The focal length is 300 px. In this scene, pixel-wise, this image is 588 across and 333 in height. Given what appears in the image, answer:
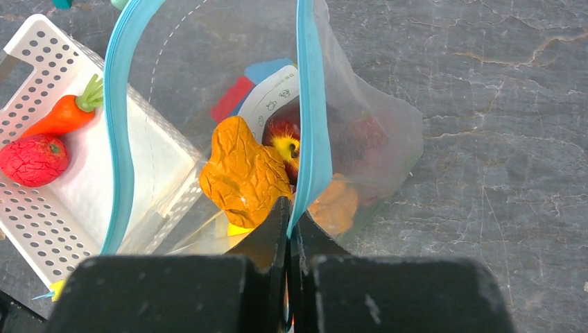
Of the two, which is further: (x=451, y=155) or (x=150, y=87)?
(x=150, y=87)

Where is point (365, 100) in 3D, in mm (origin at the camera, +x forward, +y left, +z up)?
(355, -86, 80)

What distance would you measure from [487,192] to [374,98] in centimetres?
16.1

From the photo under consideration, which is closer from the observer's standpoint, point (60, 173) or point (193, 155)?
point (193, 155)

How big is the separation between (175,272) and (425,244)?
0.346 m

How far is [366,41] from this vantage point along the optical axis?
0.363 meters

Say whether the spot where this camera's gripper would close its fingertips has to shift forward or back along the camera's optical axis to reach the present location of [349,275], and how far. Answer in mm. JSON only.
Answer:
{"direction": "back", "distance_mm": 117}

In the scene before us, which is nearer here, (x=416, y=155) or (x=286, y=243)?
(x=286, y=243)

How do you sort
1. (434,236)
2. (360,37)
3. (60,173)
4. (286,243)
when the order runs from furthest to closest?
(60,173) > (360,37) > (434,236) > (286,243)

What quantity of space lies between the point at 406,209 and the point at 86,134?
43.8 centimetres

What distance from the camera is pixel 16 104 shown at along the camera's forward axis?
1.306 feet

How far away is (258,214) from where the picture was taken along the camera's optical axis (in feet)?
0.614

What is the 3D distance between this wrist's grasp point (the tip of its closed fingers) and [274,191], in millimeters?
40

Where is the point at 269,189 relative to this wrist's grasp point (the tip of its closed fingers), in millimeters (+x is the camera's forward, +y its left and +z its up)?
(38, 13, 3)

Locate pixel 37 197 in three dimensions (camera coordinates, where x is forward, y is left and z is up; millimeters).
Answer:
(396, 339, -40)

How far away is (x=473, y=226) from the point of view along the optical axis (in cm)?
32.4

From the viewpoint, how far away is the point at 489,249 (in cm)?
31.9

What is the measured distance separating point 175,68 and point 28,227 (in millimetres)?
262

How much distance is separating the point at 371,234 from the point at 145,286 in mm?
334

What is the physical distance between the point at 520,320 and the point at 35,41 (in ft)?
2.098

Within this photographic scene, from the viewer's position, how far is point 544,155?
1.041 feet

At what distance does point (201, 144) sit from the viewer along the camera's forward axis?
1.279ft

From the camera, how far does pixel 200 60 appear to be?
0.402 m

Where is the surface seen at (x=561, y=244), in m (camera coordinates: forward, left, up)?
(0.307, -0.278, -0.079)

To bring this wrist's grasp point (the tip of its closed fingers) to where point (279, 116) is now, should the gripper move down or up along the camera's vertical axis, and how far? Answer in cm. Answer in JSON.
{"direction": "up", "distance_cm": 5.4}

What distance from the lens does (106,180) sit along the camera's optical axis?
1.336ft

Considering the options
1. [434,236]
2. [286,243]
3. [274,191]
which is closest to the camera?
[286,243]
